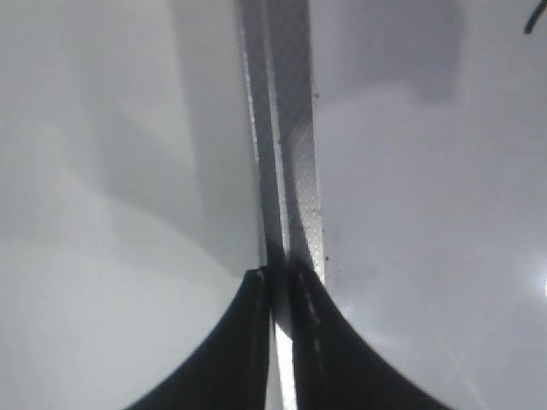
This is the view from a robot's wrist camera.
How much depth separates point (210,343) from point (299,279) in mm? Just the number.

27

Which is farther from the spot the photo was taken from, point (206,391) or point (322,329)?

point (322,329)

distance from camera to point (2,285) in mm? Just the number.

136

